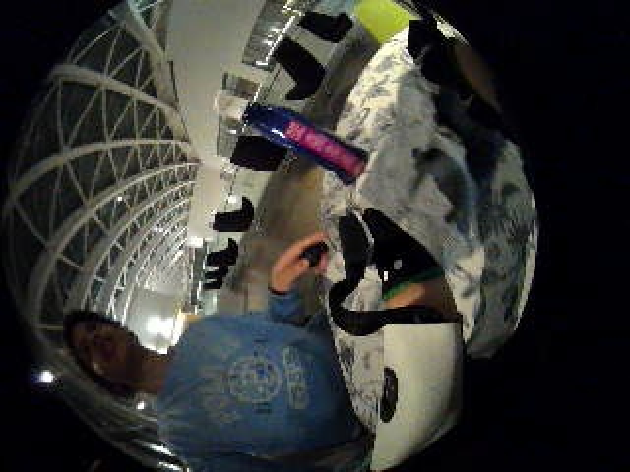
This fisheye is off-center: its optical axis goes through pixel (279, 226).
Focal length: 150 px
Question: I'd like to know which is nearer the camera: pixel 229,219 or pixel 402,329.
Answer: pixel 402,329

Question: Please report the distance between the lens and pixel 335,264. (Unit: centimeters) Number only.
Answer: 26.5

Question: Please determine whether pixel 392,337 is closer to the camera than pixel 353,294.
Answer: yes

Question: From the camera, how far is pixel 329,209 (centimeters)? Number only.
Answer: 31.9

